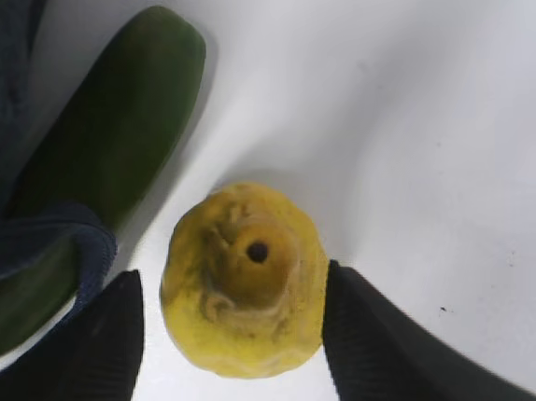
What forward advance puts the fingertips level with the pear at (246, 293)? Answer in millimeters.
Along where the gripper points, the separation between its tips and the pear at (246, 293) is 18 mm.
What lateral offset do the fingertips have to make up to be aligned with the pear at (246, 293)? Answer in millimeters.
The side-to-side move that centers the gripper on the pear at (246, 293) is 4 mm right.
